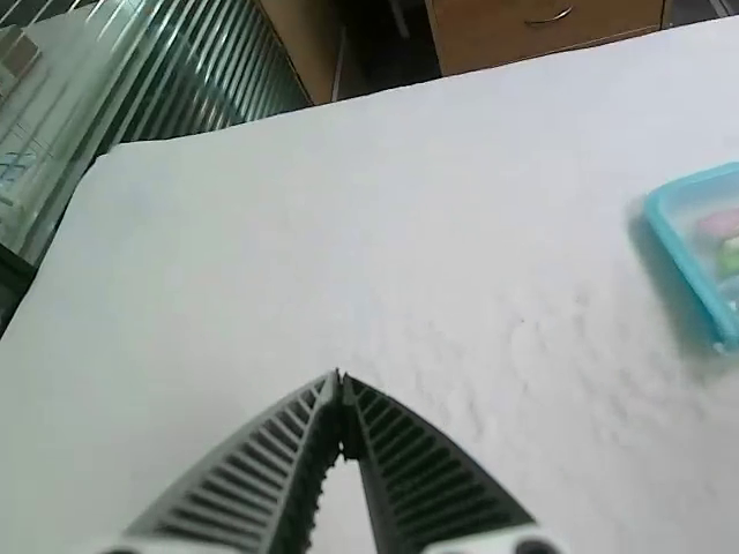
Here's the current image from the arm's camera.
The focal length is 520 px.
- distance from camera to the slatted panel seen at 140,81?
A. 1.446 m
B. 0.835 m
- B
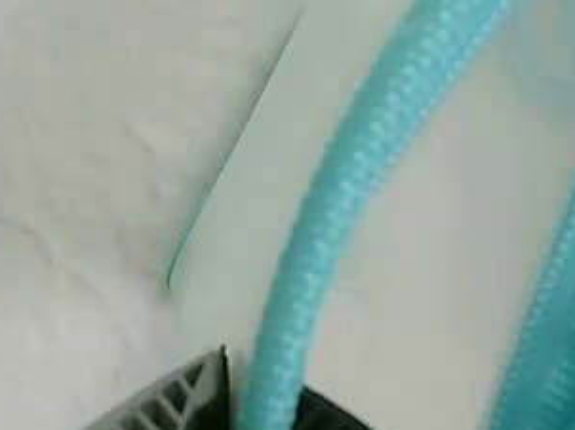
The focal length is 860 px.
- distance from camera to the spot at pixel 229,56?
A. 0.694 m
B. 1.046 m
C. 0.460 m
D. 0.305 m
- D
